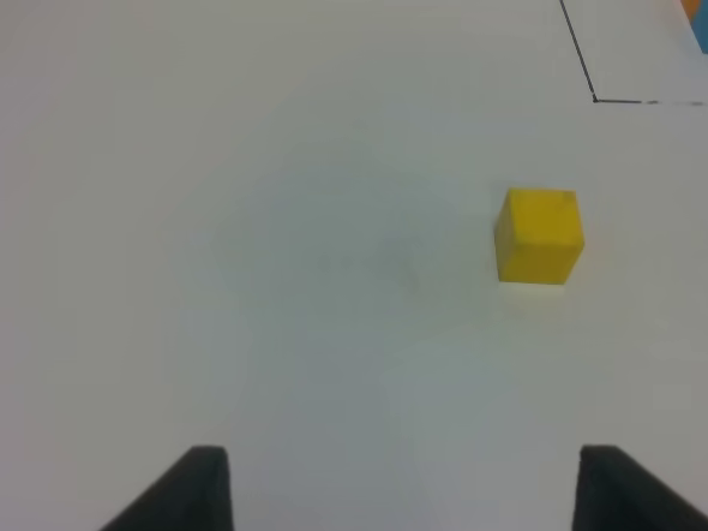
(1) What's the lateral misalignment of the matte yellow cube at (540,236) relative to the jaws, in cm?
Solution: 7.9 cm to the right
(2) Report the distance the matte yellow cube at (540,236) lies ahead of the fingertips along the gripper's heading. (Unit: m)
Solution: 0.270 m
